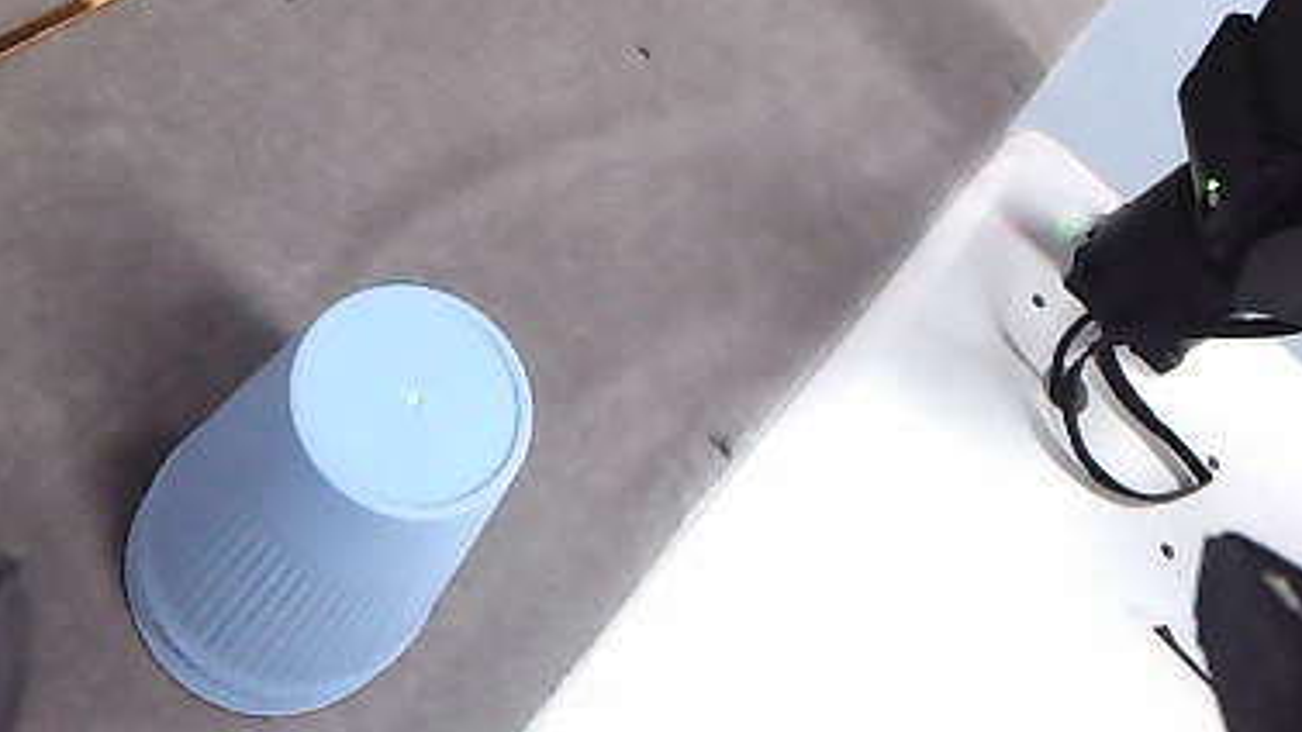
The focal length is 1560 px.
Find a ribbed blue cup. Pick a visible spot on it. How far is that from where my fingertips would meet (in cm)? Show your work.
Where the fingertips would meet: at (632, 589), depth: about 12.3 cm
Ribbed blue cup: at (305, 530), depth: about 35.1 cm
Ahead = object depth - fingertip depth = 35.1 - 12.3 = 22.8 cm
Right of the fingertips: about -7.1 cm
Down from the fingertips: about 4.2 cm
Total distance = sqrt(ahead^2 + right^2 + down^2) = sqrt(22.8^2 + (-7.1)^2 + 4.2^2) = 24.2 cm
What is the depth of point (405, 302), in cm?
35.9
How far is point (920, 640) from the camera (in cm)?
52.8
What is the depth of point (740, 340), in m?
0.56
